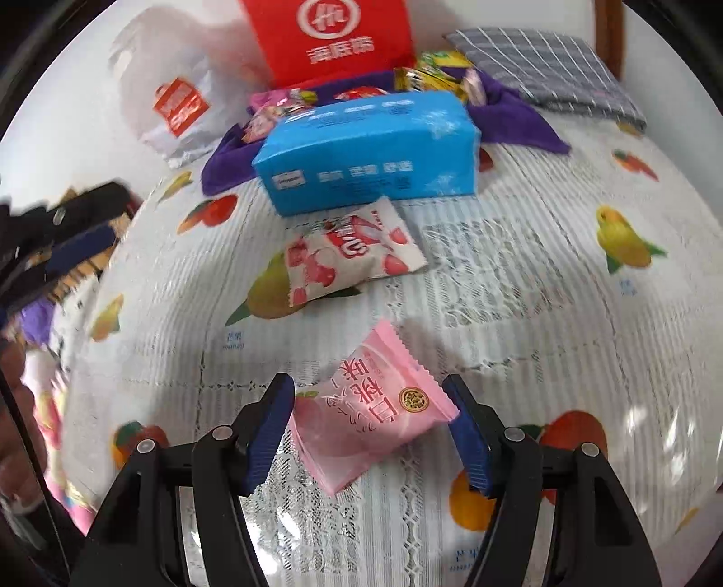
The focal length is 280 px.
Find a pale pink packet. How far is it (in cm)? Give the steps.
Pixel: (370, 243)
Edges: (290, 283), (407, 229)
Size in the image = sqrt((407 - 290)^2 + (283 - 229)^2) = 129 px
Actual size: about 7.5 cm
Depth = focal length * actual size / size in the image = 280 * 7.5 / 129 = 16.3 cm
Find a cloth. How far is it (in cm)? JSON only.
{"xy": [505, 119], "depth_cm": 19.2}
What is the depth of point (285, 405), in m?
0.100
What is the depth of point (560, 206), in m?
0.161
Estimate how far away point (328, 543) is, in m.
0.091
